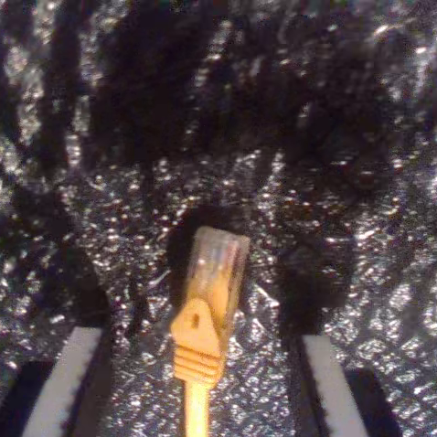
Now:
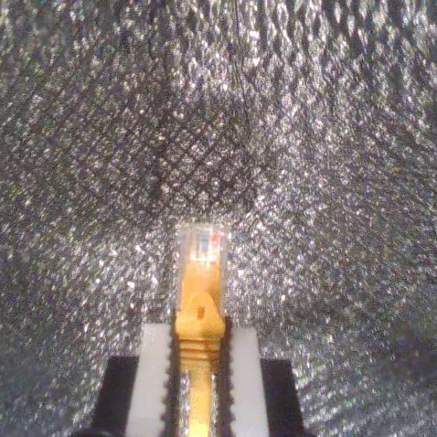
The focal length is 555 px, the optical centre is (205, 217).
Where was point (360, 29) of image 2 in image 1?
out of view
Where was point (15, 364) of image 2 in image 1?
out of view
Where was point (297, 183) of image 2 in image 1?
out of view
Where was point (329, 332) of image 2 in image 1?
out of view
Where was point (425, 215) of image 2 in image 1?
out of view
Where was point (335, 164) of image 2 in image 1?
out of view
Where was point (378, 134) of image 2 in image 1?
out of view
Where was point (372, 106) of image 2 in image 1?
out of view
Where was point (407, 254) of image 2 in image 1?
out of view
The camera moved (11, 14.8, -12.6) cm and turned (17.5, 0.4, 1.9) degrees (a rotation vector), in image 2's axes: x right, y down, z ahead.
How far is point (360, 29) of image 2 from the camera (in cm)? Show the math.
Same point in image 1: out of view, so can't triangulate
Depth by eye ~ 27.0 cm
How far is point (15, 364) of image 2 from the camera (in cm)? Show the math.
Same point in image 1: out of view, so can't triangulate
Depth by eye ~ 29.9 cm
